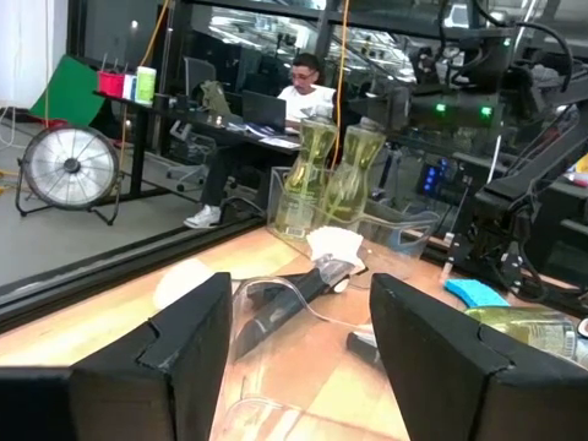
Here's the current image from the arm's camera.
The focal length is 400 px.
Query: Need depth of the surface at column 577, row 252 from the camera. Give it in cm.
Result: around 115.1 cm
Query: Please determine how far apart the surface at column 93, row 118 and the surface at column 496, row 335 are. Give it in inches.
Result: around 190.8 in
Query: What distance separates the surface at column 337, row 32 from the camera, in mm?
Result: around 3586 mm
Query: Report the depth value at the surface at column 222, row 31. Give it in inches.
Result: around 154.9 in
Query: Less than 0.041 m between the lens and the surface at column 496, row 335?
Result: no
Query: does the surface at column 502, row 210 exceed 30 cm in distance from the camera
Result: yes
